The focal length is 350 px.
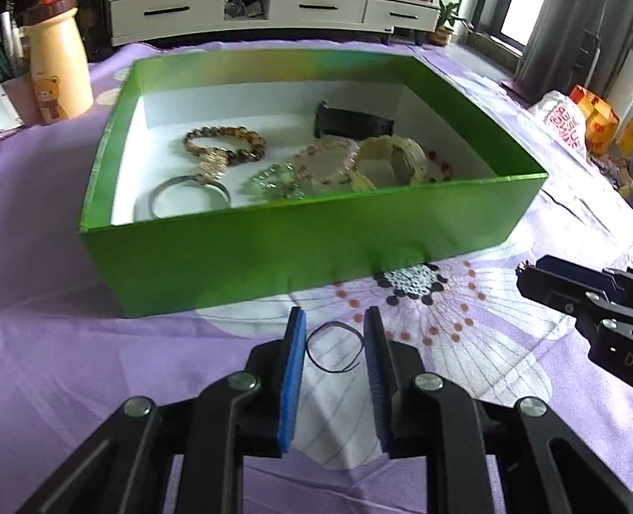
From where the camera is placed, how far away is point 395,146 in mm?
255

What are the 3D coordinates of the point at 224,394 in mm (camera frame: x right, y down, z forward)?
(-21, 31, 72)

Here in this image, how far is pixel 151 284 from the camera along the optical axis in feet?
0.509

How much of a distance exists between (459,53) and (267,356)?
9.394ft

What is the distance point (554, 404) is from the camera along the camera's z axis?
0.167 meters

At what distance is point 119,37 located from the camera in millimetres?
1254

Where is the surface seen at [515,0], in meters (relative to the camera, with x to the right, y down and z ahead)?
(1.682, -2.145, 1.948)

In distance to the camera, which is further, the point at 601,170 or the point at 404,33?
the point at 404,33

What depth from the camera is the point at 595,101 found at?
1123mm

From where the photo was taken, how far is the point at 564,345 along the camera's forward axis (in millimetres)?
194

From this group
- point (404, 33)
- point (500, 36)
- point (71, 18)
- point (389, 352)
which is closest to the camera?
point (389, 352)

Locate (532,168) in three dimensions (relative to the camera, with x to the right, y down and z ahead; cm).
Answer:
(15.2, -6.0, 20.4)

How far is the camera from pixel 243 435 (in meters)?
0.066

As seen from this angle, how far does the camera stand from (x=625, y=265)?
256 millimetres

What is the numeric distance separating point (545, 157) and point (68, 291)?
513mm

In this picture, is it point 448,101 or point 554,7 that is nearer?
point 448,101

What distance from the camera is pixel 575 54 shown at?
133.3cm

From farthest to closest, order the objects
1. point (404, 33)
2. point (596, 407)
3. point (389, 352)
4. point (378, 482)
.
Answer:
point (404, 33), point (596, 407), point (378, 482), point (389, 352)

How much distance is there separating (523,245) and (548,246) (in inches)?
1.26

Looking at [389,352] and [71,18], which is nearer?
[389,352]

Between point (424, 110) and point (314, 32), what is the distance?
1.819 meters

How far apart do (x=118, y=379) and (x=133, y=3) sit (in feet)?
5.884

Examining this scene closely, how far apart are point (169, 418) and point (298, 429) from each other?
99mm
